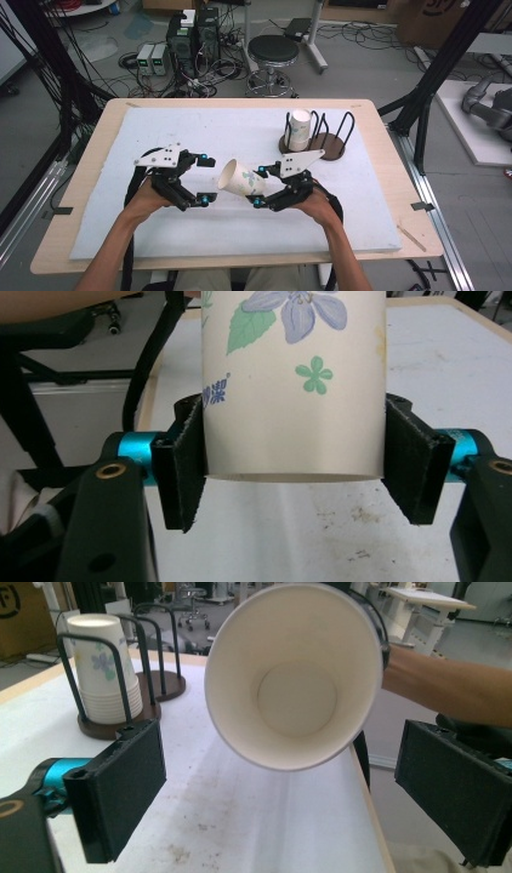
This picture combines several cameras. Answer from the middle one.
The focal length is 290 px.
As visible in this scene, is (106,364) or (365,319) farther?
(106,364)

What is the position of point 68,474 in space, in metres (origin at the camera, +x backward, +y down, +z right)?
(-0.530, 0.067, -0.333)

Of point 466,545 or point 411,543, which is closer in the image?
point 466,545

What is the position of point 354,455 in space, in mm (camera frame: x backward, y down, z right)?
(-80, 5, 27)

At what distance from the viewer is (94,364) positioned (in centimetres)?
150.8

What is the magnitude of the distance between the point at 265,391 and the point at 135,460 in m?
0.041

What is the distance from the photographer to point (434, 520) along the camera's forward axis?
0.219 metres

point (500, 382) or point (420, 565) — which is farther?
point (500, 382)

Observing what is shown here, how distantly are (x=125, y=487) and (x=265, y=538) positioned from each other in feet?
0.537

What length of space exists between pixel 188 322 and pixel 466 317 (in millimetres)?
467

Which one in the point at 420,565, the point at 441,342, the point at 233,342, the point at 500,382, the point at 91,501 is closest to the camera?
the point at 91,501

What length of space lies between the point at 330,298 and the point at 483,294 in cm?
146.2

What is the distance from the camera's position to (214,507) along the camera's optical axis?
0.232 meters

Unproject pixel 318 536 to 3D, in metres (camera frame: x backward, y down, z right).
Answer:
(-0.214, 0.073, 0.046)

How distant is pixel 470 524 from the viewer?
0.227 feet

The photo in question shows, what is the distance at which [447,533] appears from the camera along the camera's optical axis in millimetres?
212

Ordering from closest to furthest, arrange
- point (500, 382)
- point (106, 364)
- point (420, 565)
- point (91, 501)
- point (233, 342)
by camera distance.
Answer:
point (91, 501)
point (233, 342)
point (420, 565)
point (500, 382)
point (106, 364)

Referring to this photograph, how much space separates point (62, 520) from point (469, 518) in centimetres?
9.9

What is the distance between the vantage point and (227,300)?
84 millimetres

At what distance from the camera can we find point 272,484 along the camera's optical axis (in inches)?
9.66

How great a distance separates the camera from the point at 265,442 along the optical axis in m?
0.079

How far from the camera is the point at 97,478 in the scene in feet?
0.226

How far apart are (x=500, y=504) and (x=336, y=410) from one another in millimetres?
41
